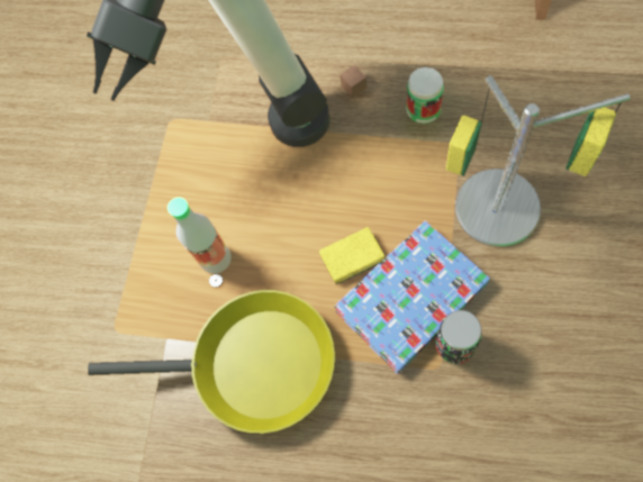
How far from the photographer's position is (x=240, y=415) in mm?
1128

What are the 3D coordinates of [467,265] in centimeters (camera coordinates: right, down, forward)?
(25.7, 4.4, 116.1)

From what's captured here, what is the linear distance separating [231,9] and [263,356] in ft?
1.877

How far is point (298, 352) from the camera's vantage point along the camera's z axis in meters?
1.163

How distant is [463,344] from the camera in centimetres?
103.2

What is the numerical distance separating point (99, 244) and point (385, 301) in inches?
46.31

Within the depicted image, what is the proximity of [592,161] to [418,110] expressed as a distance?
1.285 feet

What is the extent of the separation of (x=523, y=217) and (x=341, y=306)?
0.374 metres

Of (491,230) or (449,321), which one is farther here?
(491,230)

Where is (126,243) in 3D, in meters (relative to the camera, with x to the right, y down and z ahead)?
(-0.580, 0.007, 2.028)

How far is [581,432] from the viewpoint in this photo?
107.0 centimetres

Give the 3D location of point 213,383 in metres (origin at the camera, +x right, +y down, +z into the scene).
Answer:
(-0.184, 0.244, 1.152)

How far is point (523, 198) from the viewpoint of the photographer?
3.993ft

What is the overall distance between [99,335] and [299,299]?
98.6cm

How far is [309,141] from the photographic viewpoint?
1.299m

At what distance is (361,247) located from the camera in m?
1.199

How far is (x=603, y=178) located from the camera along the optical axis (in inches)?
48.46

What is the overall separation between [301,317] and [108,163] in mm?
1210

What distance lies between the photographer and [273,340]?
1175 millimetres
